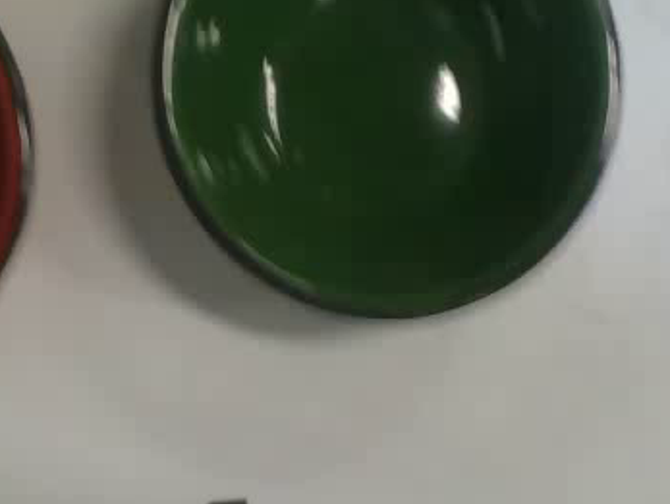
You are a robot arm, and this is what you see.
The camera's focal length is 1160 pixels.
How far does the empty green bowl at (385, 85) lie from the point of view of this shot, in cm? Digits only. 43.1
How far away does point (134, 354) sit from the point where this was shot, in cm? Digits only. 42.8
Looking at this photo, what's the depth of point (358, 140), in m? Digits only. 0.429
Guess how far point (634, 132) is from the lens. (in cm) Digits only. 46.4
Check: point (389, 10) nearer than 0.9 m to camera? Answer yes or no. yes
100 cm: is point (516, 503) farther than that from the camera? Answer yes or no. no
